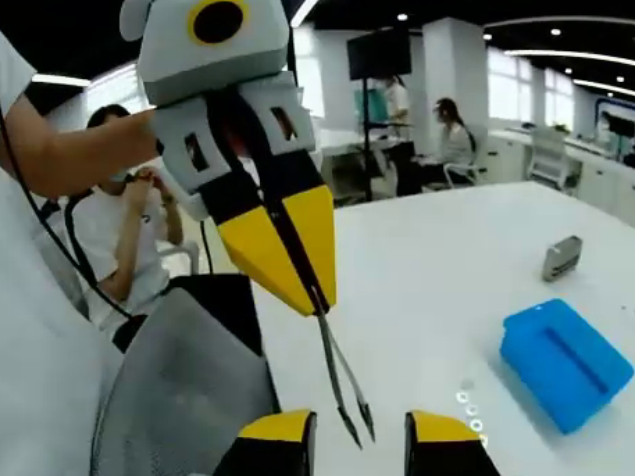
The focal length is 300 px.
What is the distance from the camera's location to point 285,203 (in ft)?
0.382

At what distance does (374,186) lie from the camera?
244.4 cm

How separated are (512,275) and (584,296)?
0.507 ft

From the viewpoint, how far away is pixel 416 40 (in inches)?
150.14

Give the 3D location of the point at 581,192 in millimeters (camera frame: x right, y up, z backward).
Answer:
(2359, 514, -1838)

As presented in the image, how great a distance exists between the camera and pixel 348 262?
1.842 ft

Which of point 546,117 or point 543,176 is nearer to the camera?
point 543,176

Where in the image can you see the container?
(566, 362)

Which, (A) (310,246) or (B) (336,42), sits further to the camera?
(B) (336,42)

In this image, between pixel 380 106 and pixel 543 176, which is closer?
pixel 380 106

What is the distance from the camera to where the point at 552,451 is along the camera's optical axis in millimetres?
163

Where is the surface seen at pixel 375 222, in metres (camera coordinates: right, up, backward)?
(0.145, 0.039, -0.720)

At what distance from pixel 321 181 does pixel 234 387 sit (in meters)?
0.278

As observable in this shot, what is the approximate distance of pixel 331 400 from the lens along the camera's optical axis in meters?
0.295

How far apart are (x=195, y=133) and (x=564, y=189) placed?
3142mm

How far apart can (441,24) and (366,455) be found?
454.3cm

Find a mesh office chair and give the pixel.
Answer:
[175, 417]

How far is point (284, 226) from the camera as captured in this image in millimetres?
120

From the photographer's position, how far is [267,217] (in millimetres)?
113

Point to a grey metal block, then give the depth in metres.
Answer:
[562,256], 0.387 metres
